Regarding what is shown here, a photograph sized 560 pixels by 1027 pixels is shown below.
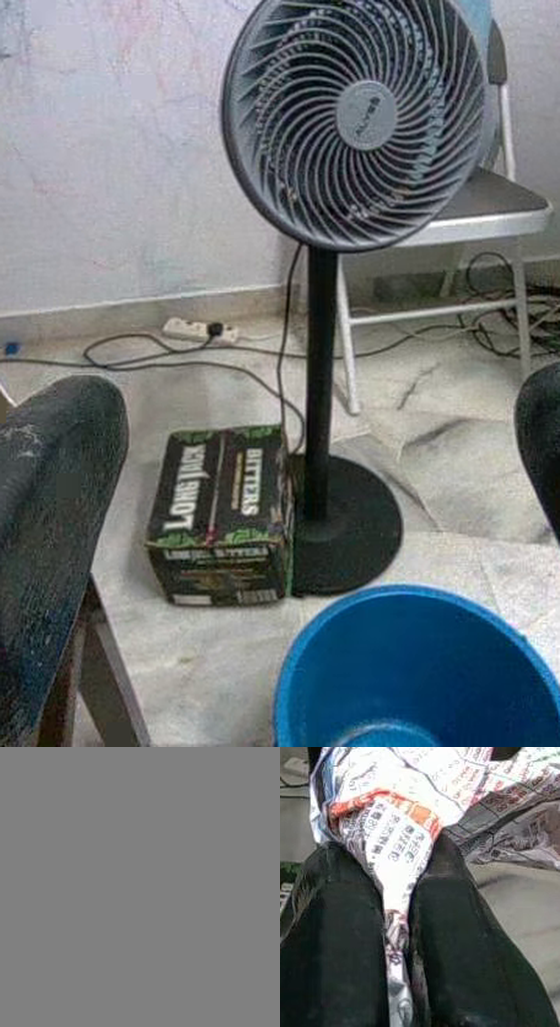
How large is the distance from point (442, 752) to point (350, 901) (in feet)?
0.15

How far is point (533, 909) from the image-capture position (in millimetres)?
1062

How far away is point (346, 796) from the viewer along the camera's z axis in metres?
0.08

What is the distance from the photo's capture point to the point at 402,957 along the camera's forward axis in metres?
0.07

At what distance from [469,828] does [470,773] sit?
0.054 feet

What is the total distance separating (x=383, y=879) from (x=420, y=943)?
12mm

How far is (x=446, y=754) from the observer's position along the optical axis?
0.10 m

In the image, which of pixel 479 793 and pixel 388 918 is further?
pixel 479 793

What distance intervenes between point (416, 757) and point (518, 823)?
0.101 ft

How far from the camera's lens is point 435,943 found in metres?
0.06

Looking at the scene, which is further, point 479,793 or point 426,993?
point 479,793

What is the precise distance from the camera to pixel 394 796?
0.279ft

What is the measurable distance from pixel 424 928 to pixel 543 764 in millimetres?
56

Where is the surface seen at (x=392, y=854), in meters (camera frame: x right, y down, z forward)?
(-0.004, -0.005, 0.076)

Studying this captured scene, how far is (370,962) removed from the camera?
0.06 m

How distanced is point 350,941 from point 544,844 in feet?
0.23

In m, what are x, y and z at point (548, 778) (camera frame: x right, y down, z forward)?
(0.026, -0.022, 0.106)

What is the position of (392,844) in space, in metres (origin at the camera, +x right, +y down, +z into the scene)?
(-0.004, -0.006, 0.077)

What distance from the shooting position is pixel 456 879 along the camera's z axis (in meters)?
0.07

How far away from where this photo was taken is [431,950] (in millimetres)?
64
